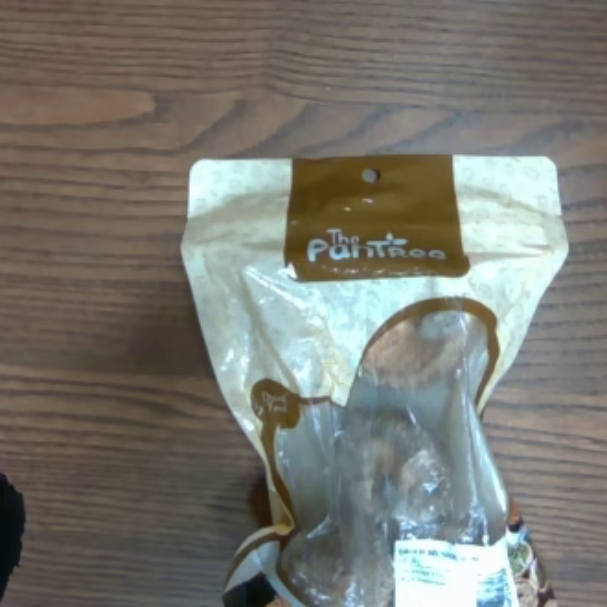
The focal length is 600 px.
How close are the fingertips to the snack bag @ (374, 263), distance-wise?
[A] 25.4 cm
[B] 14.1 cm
[B] 14.1 cm
